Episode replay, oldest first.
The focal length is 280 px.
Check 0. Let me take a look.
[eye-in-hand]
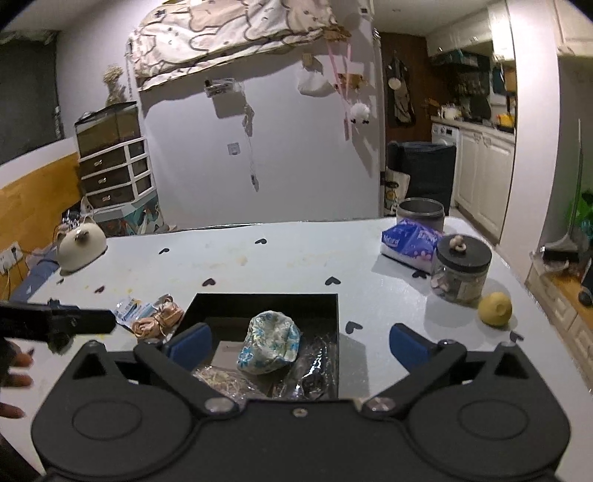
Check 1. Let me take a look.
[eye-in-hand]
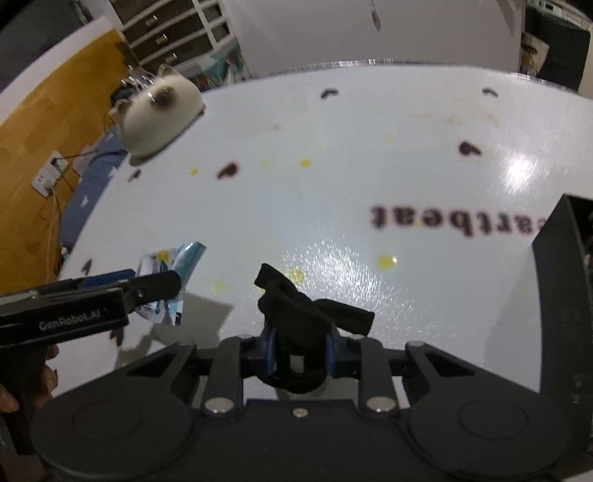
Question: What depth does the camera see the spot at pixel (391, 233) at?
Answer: 0.230 meters

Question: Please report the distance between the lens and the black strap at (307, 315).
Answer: 0.116 meters

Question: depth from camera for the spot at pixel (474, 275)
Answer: 0.191 meters

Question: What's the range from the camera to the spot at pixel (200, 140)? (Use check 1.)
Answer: 0.396 meters

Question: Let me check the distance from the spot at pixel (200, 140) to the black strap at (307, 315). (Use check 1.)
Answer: 0.390 meters

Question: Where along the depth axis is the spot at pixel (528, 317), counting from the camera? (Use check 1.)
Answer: 0.160 meters

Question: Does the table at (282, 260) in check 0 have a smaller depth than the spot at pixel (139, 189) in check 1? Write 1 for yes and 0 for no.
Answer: 0

